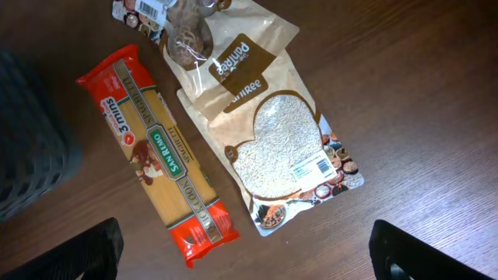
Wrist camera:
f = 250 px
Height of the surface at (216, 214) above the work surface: 20 mm
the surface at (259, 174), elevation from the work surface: 23 mm
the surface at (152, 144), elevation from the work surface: 32 mm
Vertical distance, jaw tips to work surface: 261 mm
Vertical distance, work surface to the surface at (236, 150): 22 mm
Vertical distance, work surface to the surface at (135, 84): 30 mm
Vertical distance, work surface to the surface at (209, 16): 29 mm
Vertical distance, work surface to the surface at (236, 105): 16 mm
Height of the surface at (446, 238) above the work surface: 0 mm
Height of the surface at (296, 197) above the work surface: 19 mm
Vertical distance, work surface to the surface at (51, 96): 0 mm
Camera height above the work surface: 354 mm
